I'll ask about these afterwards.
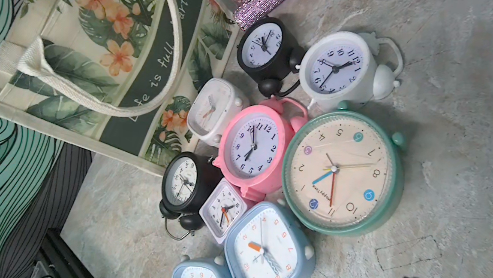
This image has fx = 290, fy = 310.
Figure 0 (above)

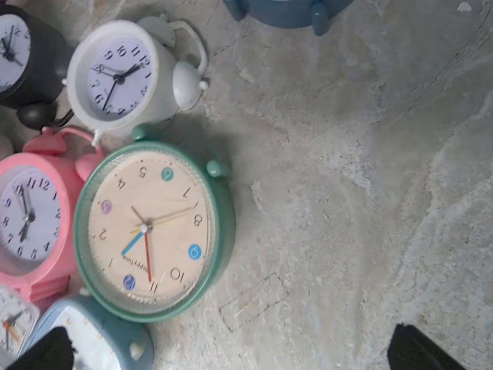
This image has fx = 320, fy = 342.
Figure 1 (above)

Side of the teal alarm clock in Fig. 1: left.
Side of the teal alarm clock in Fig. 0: right.
